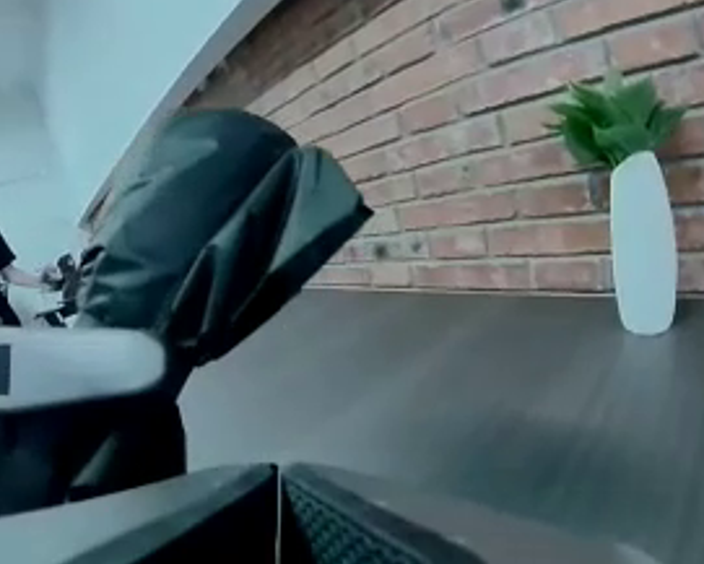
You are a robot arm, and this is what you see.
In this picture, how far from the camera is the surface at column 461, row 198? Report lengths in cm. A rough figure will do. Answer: I'd estimate 69 centimeters.
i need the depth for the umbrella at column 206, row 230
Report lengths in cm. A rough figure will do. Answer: The camera is 16 centimeters from the umbrella at column 206, row 230.
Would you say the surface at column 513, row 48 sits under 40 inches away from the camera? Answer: yes
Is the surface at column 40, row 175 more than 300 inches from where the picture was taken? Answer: no
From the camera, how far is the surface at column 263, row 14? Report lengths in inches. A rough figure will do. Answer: It's about 30 inches away.
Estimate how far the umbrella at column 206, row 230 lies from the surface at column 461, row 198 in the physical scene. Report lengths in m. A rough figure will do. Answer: It comes to 0.60 meters.
